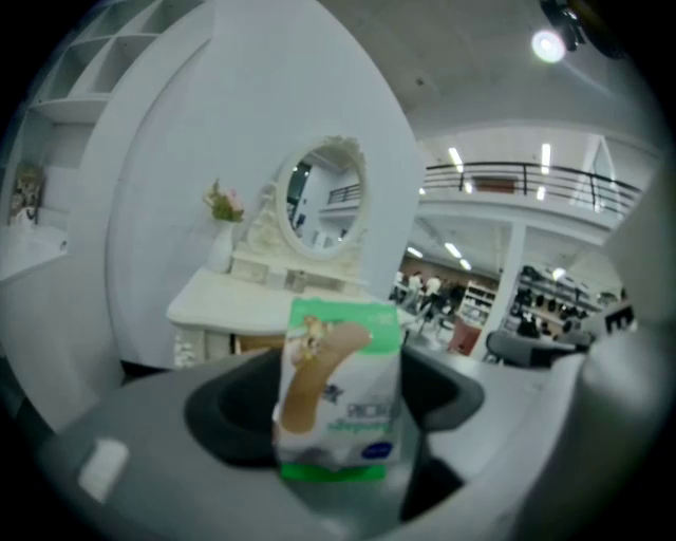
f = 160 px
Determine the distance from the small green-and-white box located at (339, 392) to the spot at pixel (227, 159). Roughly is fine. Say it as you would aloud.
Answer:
Three feet.
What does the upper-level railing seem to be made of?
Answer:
Dark metal
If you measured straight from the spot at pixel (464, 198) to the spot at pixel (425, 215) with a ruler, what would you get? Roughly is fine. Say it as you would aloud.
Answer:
Three feet.
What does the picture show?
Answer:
A fisheye view of a green-and-white bandage box between dark gripper fingers, with a white vanity, an oval mirror and a vase of flowers behind it, and a busy two-level room to the right.
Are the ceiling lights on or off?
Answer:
The ceiling lights are on.
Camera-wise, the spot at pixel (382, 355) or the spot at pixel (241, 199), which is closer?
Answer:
The spot at pixel (382, 355).
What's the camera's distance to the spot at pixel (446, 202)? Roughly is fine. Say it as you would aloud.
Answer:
Nine feet.
